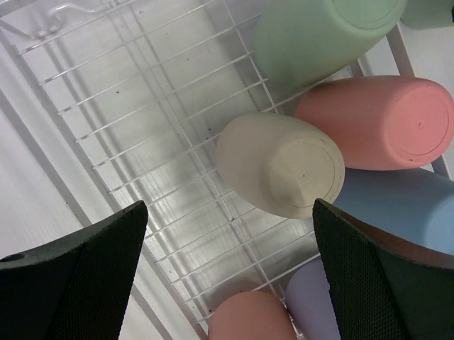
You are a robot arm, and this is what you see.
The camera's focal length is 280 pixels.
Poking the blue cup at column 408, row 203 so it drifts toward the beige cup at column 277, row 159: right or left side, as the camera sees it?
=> right
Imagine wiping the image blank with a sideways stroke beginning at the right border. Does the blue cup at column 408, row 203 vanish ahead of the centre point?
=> yes
